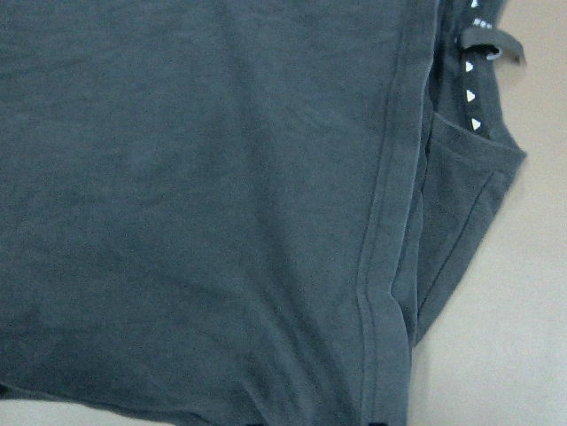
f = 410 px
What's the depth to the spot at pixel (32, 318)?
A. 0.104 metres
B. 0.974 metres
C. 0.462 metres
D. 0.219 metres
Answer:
D.
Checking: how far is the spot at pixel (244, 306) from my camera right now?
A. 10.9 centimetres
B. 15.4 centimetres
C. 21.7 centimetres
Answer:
C.
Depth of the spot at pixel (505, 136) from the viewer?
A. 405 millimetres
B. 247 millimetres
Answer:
B.
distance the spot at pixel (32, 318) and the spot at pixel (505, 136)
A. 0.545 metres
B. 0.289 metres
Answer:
B.
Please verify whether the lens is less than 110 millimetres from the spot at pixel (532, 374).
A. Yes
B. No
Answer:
B.
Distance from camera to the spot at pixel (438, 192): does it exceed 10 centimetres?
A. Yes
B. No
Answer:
A.
